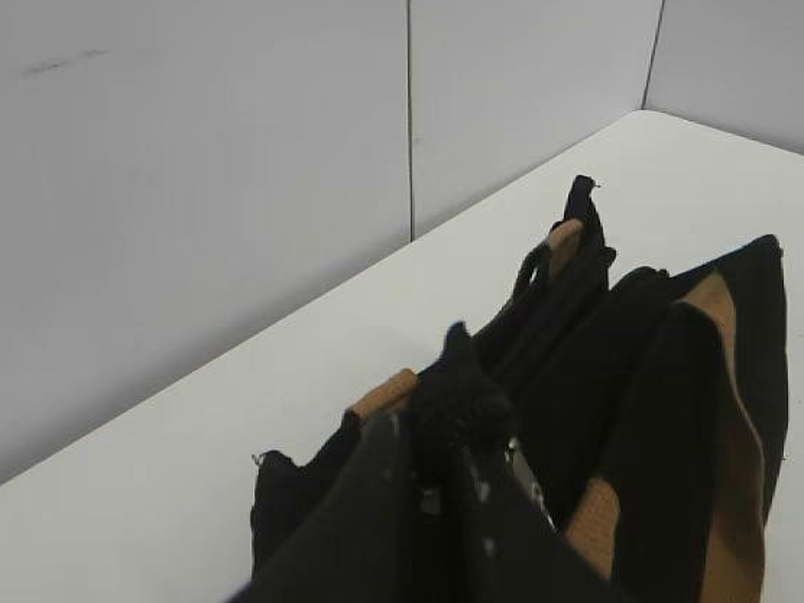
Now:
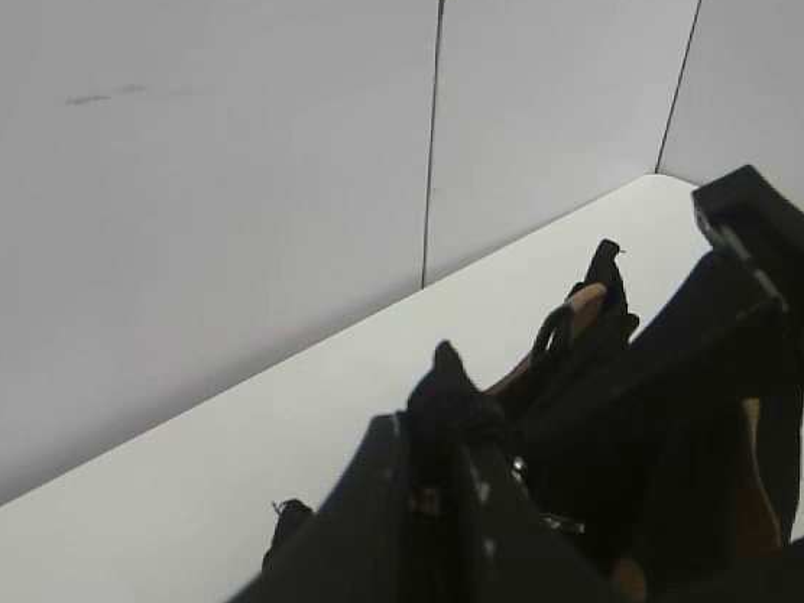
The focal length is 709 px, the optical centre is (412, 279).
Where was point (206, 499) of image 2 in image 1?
[205, 463]
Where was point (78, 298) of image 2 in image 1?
[59, 273]
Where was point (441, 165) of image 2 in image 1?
[421, 114]
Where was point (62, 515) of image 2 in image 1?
[64, 488]
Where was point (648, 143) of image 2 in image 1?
[632, 82]
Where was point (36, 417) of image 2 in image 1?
[29, 394]
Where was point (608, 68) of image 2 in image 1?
[588, 2]
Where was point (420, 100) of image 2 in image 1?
[394, 47]
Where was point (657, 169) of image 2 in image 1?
[643, 106]
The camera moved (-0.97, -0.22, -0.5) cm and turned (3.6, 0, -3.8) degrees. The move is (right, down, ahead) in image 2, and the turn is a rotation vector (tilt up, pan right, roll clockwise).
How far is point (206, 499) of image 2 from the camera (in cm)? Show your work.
In image 1: (205, 463)
Lens distortion: small
Corrected for the turn = (205, 463) rotated by (-3.6, 0, 3.8) degrees = (188, 497)
Shift in x = 188 - 206 = -18 px
Pixels from centre = 188 - 412 = -224 px
Depth = (focal length * move right - pixels from centre * move ahead) / shift = (709 * (-0.97) - (-224) * (-0.5)) / (-18) = (-687.73 - 112) / (-18) = -799.73 / (-18) = 44.4 cm
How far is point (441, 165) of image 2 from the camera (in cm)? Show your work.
In image 1: (421, 114)
Lens distortion: small
Corrected for the turn = (421, 114) rotated by (-3.6, 0, 3.8) degrees = (430, 161)
Shift in x = 430 - 441 = -11 px
Pixels from centre = 430 - 412 = 18 px
Depth = (focal length * move right - pixels from centre * move ahead) / shift = (709 * (-0.97) - 18 * (-0.5)) / (-11) = (-687.73 - (-9)) / (-11) = -678.73 / (-11) = 61.7 cm
